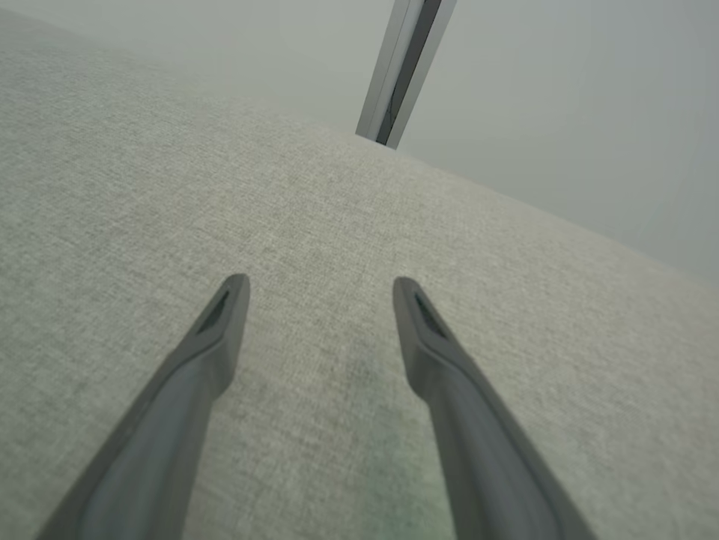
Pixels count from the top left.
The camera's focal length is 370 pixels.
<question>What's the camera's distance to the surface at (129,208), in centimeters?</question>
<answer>13.5</answer>
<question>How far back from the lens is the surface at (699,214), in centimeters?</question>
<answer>52.2</answer>
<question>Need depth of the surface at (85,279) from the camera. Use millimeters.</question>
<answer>106</answer>
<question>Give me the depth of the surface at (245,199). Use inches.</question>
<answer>6.4</answer>
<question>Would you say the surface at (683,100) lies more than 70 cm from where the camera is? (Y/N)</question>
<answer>N</answer>
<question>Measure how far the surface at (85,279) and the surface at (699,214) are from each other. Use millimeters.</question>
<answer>693</answer>
